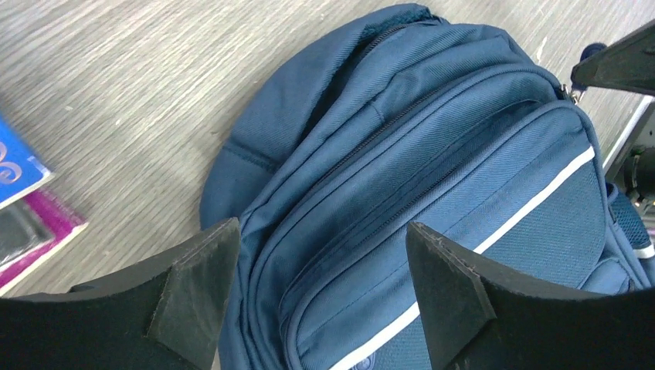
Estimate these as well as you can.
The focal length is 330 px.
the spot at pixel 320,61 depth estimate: 0.19 m
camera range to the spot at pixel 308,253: 0.18 m
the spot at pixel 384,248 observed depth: 0.17 m
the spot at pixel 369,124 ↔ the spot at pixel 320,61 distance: 0.05 m
